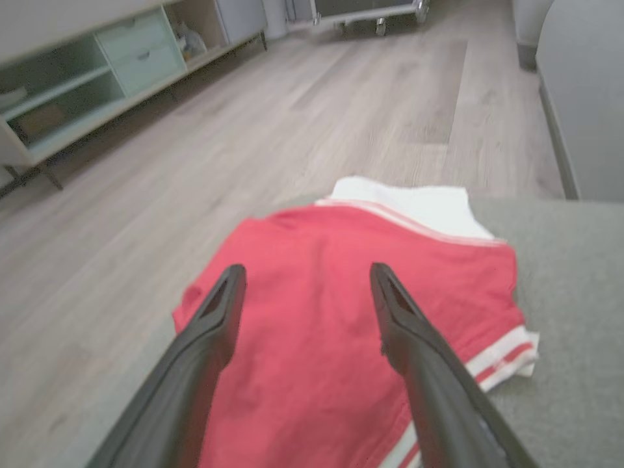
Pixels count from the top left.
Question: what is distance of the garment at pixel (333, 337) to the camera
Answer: Close to 14.2 centimetres.

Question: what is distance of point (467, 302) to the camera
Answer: Close to 16.8 centimetres.

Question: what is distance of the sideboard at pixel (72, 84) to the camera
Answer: Close to 135.4 centimetres.

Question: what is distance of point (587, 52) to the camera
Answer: Close to 67.6 centimetres.

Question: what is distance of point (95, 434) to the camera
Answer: Close to 17.7 centimetres.

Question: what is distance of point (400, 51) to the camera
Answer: Close to 187.8 centimetres.

